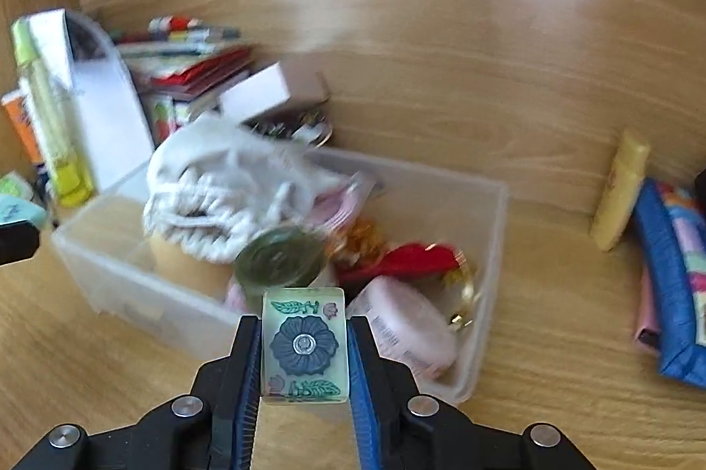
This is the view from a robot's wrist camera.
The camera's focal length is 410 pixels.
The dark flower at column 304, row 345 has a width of 1.8 cm.
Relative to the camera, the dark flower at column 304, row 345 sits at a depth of 11.4 cm.
